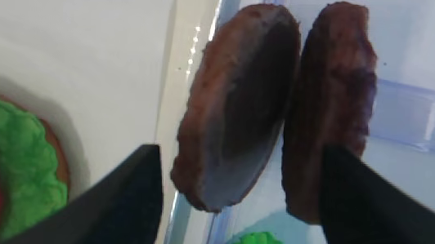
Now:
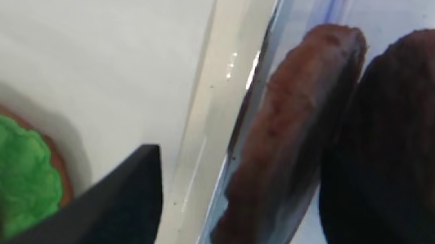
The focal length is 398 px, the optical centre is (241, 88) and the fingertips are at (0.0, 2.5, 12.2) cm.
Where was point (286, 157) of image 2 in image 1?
[217, 101]
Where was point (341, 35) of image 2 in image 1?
[264, 10]
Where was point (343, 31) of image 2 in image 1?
[267, 7]
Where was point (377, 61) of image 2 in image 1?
[310, 34]
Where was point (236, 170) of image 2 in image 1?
[183, 118]
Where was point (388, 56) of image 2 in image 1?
[314, 28]
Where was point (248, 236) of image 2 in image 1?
[195, 166]
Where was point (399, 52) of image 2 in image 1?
[319, 23]
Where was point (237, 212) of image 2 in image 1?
[185, 149]
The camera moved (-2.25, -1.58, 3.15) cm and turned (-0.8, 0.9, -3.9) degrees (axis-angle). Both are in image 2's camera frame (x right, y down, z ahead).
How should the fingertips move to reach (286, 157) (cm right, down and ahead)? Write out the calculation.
Same point in image 1: (217, 101)
Lens distortion: small
Corrected for the turn = (217, 101) rotated by (0.8, -0.9, 3.9) degrees = (210, 94)
Disparity in x = 210 - 286 = -76 px
Pixels from centre = 210 - 241 = -31 px
Depth = (focal length * move right - pixels from centre * move ahead) / disparity = (398 * (-2.25) - (-31) * 3.15) / (-76) = (-895.5 - (-97.65)) / (-76) = -797.85 / (-76) = 10.5 cm
Right of the camera = (x - centre x) * depth / focal length = (286 - 241) * 10.5 / 398 = 1.2 cm
Down from the camera = (y - centre y) * depth / focal length = (157 - 88) * 10.5 / 398 = 1.8 cm
From the fingertips = (right, down, depth) - fingertips = (1.2, 1.8, 10.5) - (0.0, 2.5, 12.2) = (1.2, -0.7, -1.7) cm
Would the fingertips close on that exact spot? maybe
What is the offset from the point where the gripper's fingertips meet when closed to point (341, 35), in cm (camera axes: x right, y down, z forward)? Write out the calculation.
Same point in image 1: (264, 10)
Lens distortion: small
Corrected for the turn = (264, 10) rotated by (0.8, -0.9, 3.9) degrees = (263, 6)
Disparity in x = 263 - 341 = -78 px
Pixels from centre = 263 - 241 = 22 px
Depth = (focal length * move right - pixels from centre * move ahead) / disparity = (398 * (-2.25) - 22 * 3.15) / (-78) = (-895.5 - 69.3) / (-78) = -964.8 / (-78) = 12.4 cm
Right of the camera = (x - centre x) * depth / focal length = (341 - 241) * 12.4 / 398 = 3.1 cm
Down from the camera = (y - centre y) * depth / focal length = (35 - 88) * 12.4 / 398 = -1.7 cm
From the fingertips = (right, down, depth) - fingertips = (3.1, -1.7, 12.4) - (0.0, 2.5, 12.2) = (3.1, -4.2, 0.2) cm
Would the fingertips close on that exact spot? no
